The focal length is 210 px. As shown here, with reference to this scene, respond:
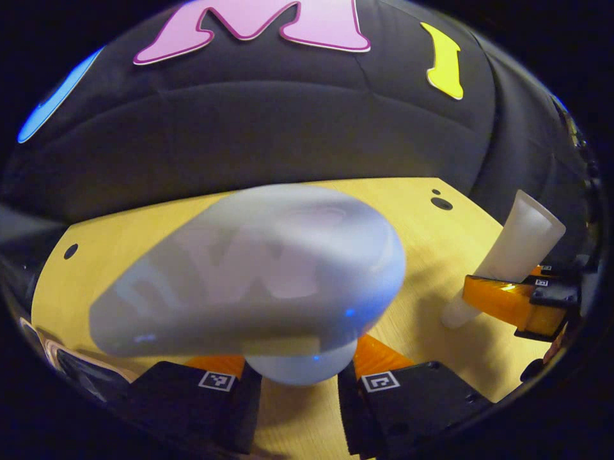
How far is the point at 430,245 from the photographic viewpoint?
0.276m

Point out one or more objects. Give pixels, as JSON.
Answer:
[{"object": "wooden table", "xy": [102, 249]}, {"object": "open suitcase", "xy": [60, 357]}, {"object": "white pump bottle", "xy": [249, 275]}, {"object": "tube", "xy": [521, 246]}]

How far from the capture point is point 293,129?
0.309m

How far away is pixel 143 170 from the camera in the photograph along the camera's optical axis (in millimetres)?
274

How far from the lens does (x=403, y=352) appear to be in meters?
0.150

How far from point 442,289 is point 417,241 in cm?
9.5

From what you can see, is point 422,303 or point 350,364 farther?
point 422,303

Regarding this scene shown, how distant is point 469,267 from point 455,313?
12.8 centimetres

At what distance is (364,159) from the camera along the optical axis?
0.396m

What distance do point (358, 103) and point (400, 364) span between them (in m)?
0.395

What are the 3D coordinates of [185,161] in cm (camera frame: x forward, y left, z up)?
(29.6, 21.1, 13.7)

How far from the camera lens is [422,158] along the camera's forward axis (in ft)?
1.391

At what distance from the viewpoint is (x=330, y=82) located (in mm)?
249

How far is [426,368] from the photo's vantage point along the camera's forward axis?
0.202 feet

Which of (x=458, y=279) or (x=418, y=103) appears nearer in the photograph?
(x=458, y=279)

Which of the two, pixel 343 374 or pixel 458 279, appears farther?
pixel 458 279

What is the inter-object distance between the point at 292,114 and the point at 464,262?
14.86 inches

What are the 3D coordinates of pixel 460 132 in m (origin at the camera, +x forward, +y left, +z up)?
(0.371, -0.409, 0.298)
